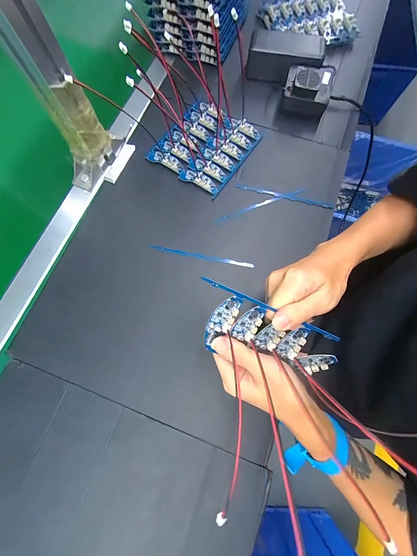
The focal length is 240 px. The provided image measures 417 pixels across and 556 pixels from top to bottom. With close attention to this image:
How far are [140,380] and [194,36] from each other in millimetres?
586

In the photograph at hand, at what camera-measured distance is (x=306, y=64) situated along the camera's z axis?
39.6 centimetres

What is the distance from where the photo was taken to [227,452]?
281 millimetres

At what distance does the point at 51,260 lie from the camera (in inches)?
14.45

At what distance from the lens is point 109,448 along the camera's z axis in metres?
0.290

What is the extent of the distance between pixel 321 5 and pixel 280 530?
1311 millimetres

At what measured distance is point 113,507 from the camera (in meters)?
0.272

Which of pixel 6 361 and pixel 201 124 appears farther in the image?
pixel 201 124

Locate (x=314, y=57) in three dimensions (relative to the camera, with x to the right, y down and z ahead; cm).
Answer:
(17.6, -36.8, 39.3)

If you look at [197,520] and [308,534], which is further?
[308,534]

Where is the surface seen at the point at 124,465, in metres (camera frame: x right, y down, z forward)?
(-0.101, 0.226, 0.284)

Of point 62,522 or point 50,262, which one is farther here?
point 50,262

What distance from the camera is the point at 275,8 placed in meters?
0.456

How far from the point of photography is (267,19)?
0.470m

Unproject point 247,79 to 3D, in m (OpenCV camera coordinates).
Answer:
(0.074, -0.374, 0.444)

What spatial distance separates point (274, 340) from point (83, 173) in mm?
381

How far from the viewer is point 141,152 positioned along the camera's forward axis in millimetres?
399

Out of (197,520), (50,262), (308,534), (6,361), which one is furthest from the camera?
(308,534)

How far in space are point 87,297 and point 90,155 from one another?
214 millimetres

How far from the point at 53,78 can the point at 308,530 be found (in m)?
1.187

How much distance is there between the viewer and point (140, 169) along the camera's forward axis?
390mm

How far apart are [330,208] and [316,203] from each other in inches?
0.90

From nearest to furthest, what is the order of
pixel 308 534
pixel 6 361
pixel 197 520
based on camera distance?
pixel 197 520
pixel 6 361
pixel 308 534
